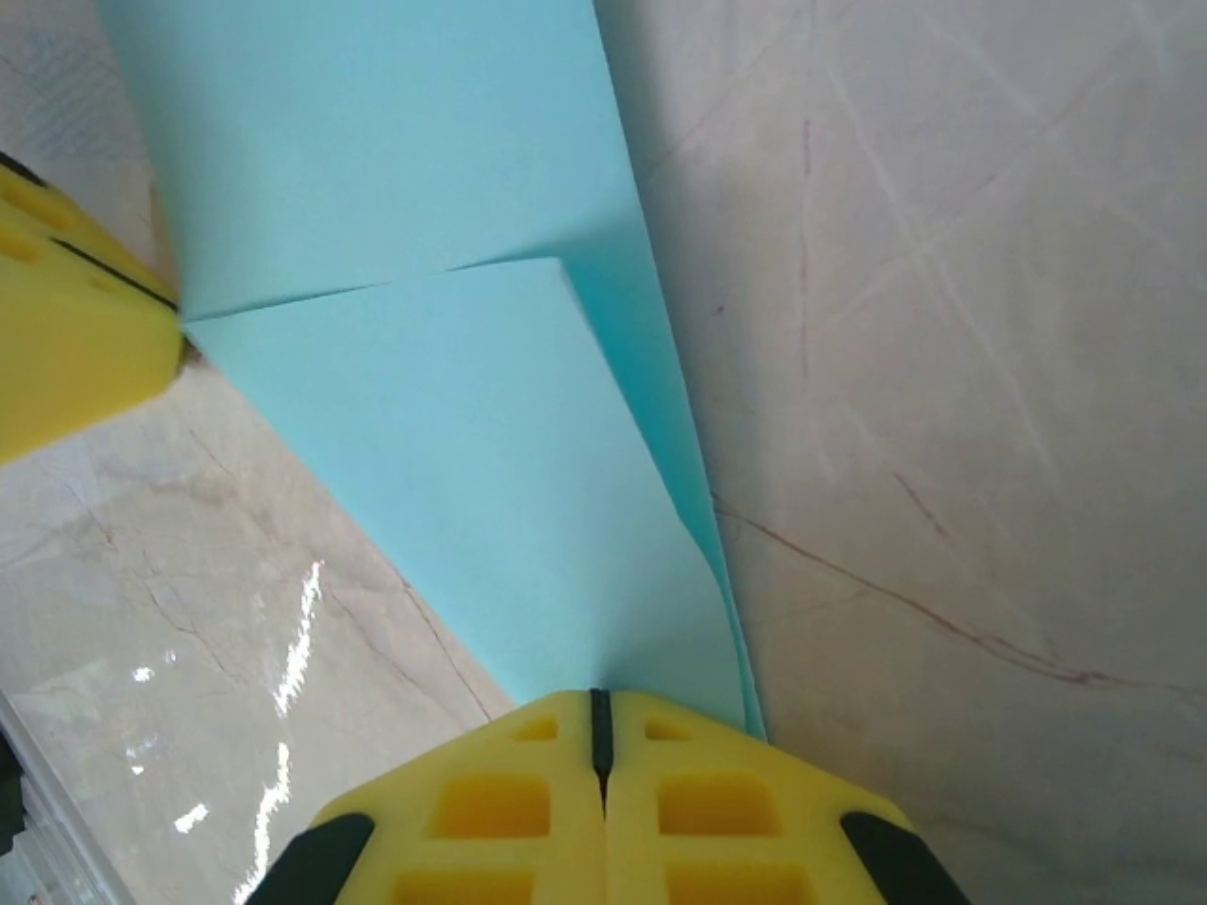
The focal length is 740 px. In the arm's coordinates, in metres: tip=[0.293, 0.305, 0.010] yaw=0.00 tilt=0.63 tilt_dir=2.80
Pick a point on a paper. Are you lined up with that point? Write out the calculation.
Paper: pixel (472, 453)
Going straight down, the gripper lands at: (614, 726)
Offset right in the picture: about -0.018 m
Offset up in the picture: about 0.035 m
Picture right, in the arm's axes = (cos(yaw), sin(yaw)) = (cos(0.00), sin(0.00)) = (1.000, 0.000)
Picture up, in the arm's axes = (-sin(yaw), cos(yaw)) = (0.000, 1.000)
Move = offset right * picture right + offset up * picture up = -0.018 * (1.000, 0.000) + 0.035 * (0.000, 1.000) = (-0.018, 0.035) m
Goal = tip + move = (0.293, 0.305) + (-0.018, 0.035) = (0.275, 0.340) m
Distance to move = sqrt((-0.018)^2 + 0.035^2) = 0.039 m
Lined up (within 0.02 m)? 0.039 >= 0.02, so no
